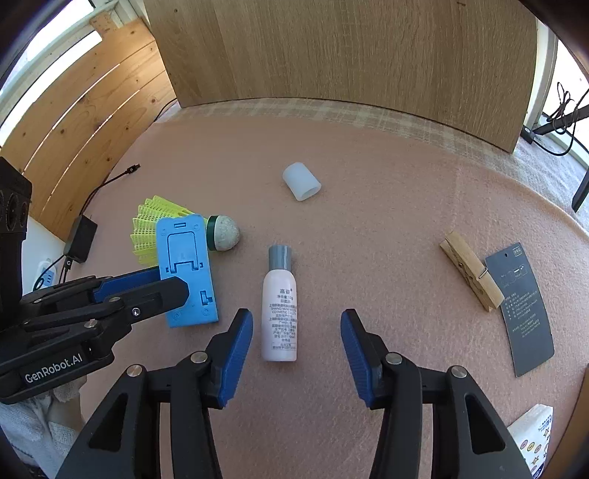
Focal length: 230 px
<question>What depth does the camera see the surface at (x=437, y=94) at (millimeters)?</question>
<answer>Looks like 155 mm.</answer>
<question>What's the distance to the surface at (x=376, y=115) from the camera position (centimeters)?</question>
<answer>Depth: 20.3 cm.</answer>
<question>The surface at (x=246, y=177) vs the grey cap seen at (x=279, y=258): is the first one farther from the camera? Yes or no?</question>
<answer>yes</answer>
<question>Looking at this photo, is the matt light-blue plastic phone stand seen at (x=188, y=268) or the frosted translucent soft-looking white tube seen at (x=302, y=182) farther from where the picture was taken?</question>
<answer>The frosted translucent soft-looking white tube lies farther out.</answer>
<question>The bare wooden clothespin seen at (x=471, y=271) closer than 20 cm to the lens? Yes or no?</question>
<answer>yes</answer>
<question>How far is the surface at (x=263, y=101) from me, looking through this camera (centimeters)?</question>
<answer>26.4 cm.</answer>
